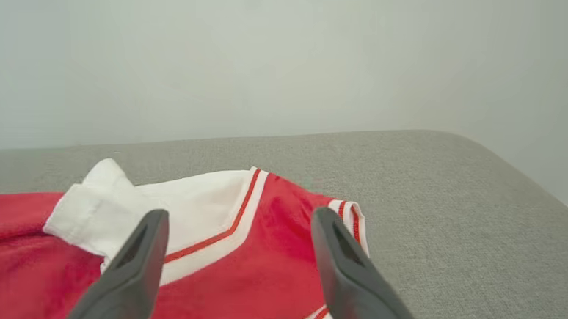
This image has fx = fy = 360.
Question: Need depth of the spot at (368, 20) from the camera.
Answer: 59.4 cm

Question: Need depth of the spot at (559, 93) from the camera.
Answer: 68.7 cm

Question: Need depth of the spot at (33, 10) from the camera.
Answer: 52.0 cm

Question: Need depth of the spot at (498, 118) from the camera.
Answer: 69.2 cm

